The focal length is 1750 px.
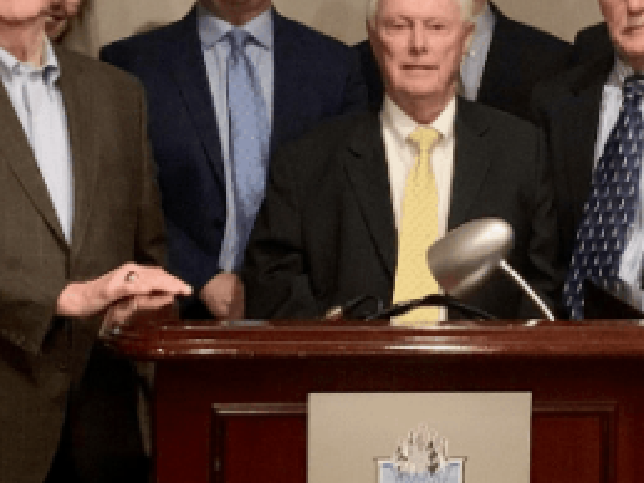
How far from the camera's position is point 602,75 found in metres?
3.71

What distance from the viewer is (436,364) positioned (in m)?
2.36

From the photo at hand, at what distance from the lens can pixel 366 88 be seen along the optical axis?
4113mm

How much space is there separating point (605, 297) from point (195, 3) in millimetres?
2019

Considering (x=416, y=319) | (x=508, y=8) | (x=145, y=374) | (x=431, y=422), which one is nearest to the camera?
(x=431, y=422)

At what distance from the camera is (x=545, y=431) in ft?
7.87

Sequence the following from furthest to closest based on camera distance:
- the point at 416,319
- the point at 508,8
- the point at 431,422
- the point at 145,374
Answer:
1. the point at 508,8
2. the point at 145,374
3. the point at 416,319
4. the point at 431,422

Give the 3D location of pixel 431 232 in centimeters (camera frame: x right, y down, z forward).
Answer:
(19, -2, 302)

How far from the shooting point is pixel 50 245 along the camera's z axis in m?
3.19

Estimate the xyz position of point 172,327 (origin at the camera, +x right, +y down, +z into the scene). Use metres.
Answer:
(-0.20, 0.11, 2.35)

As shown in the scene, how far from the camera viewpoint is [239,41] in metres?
4.02

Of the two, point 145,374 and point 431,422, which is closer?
point 431,422

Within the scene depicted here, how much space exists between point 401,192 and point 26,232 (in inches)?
26.5

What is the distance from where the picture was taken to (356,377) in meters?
2.37

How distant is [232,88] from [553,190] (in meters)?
0.98

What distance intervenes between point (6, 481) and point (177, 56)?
3.86ft

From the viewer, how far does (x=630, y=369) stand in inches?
94.8

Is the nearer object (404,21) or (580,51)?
(404,21)

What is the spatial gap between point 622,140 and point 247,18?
106 centimetres

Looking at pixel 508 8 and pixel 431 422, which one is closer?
pixel 431 422

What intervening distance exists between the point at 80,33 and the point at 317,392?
2.50 metres

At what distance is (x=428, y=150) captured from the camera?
312 cm

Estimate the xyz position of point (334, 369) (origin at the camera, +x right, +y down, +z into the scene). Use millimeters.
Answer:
(17, 174, 2376)
